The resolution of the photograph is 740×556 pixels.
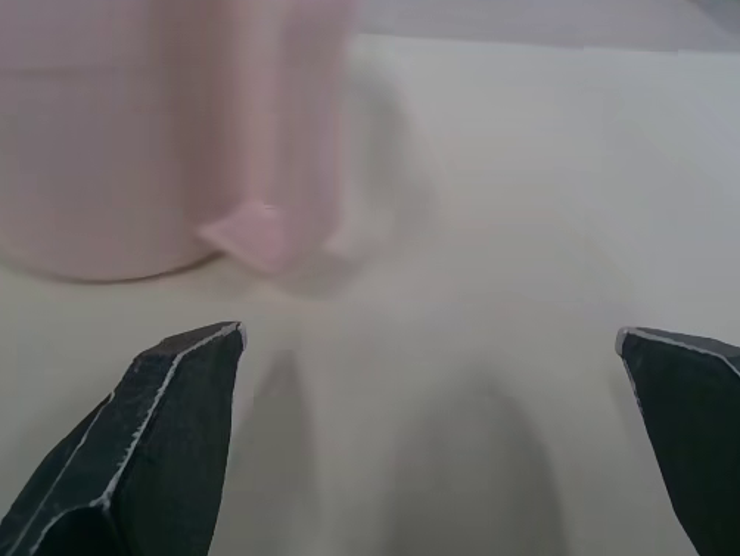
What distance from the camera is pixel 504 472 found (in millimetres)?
115

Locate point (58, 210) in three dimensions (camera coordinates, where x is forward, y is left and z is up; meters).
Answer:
(0.125, 0.066, 0.014)

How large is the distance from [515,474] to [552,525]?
12mm

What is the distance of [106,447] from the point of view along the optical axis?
0.062 meters

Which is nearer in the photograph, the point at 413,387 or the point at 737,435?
the point at 737,435

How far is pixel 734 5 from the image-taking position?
34.6cm

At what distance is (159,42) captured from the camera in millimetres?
102

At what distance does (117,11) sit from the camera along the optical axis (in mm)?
97

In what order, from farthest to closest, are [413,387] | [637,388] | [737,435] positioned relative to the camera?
[413,387] > [637,388] > [737,435]

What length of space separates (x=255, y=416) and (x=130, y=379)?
0.168 ft

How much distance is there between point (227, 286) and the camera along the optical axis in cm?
14.6

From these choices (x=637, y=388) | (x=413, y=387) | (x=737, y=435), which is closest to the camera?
(x=737, y=435)

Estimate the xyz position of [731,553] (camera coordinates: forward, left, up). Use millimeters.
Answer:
(71, -46, -35)

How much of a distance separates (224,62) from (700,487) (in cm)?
10.5

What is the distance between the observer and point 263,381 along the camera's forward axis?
12.6cm

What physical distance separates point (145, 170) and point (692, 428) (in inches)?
4.27

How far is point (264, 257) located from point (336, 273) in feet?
0.072

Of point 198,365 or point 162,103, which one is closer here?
point 198,365

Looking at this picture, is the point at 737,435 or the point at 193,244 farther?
the point at 193,244

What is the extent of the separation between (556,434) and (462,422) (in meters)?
0.020

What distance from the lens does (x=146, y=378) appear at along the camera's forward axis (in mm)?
71

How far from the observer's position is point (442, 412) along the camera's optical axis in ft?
0.406

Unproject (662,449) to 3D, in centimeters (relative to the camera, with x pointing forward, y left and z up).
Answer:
(8.7, -4.5, -2.6)
